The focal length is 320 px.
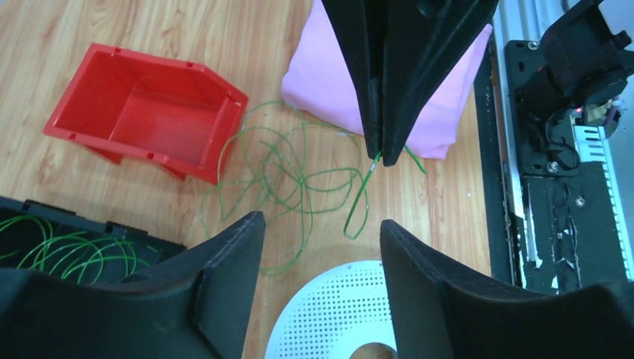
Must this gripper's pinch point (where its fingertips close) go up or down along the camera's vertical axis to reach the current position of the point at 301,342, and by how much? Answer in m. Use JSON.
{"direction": "down", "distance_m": 0.125}

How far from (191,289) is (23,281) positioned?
0.116ft

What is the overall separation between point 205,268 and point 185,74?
1.148 ft

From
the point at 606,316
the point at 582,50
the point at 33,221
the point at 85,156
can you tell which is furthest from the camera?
the point at 85,156

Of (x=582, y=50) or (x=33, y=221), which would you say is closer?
(x=582, y=50)

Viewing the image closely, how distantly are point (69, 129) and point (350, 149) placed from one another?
12.71 inches

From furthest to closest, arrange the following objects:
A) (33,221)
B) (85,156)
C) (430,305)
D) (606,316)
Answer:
(85,156), (33,221), (430,305), (606,316)

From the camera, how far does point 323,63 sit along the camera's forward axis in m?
0.411

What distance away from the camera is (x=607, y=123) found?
16.49 inches

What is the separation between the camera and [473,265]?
37.1 centimetres

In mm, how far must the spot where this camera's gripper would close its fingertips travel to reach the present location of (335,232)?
238

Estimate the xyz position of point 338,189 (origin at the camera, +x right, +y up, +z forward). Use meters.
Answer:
(0.019, -0.008, 0.398)

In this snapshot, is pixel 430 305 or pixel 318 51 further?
pixel 318 51

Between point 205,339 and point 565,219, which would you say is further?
point 565,219

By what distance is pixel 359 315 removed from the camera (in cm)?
29.5

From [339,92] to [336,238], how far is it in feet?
0.586

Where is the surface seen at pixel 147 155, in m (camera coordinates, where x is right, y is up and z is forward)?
(-0.179, 0.028, 0.328)

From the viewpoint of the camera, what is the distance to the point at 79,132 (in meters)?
0.368

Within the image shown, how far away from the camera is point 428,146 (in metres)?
0.392

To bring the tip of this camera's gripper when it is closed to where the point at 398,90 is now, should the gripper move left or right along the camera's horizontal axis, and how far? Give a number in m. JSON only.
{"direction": "right", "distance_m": 0.027}

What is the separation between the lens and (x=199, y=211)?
391 millimetres

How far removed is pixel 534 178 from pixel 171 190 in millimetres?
450

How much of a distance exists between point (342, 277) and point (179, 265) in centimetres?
23.8

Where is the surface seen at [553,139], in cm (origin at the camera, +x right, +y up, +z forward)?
(29.0, 5.4, 40.1)

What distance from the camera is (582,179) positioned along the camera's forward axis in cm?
39.6

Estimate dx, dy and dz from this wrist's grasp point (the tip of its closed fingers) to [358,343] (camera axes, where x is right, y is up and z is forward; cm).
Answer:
(3.3, -12.6, 13.9)

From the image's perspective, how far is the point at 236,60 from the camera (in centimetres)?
45.4
